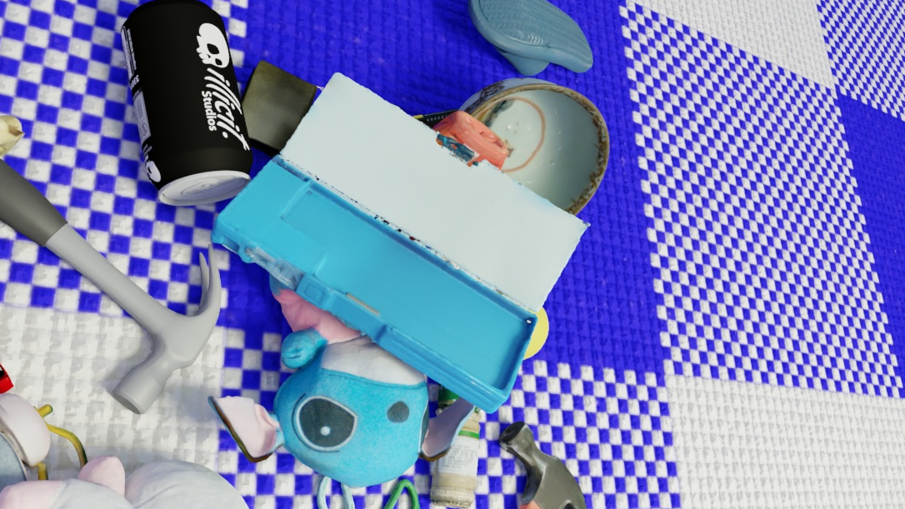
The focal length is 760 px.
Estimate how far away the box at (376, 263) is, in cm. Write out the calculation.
Edges: (226, 205), (515, 382)
Physical size ≈ 26.4 cm
Size in the image = √((515 - 226)² + (382 - 205)²) = 339 px
Depth = focal length × physical size / size in the image = 760 × 26.4 / 339 = 59.2 cm
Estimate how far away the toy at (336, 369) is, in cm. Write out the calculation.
Edges: (270, 284), (472, 412)
Physical size ≈ 18.5 cm
Size in the image = √((472 - 270)² + (412 - 284)²) = 239 px
Depth = focal length × physical size / size in the image = 760 × 18.5 / 239 = 58.8 cm
